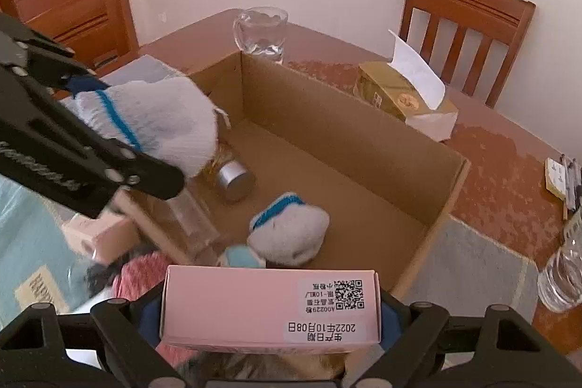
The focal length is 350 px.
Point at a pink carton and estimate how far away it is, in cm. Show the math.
Position in the image: (269, 310)
Edge pixels: (270, 354), (272, 268)
Size in the image = sqrt((272 - 270)**2 + (354 - 268)**2) = 86 px
Physical size ~ 2.8 cm
Distance from the camera = focal length * physical size / size in the image = 350 * 2.8 / 86 = 11.4 cm
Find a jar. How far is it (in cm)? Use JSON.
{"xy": [232, 175], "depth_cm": 34.9}
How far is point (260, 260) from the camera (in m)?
0.295
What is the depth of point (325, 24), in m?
1.197
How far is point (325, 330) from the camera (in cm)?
10.5
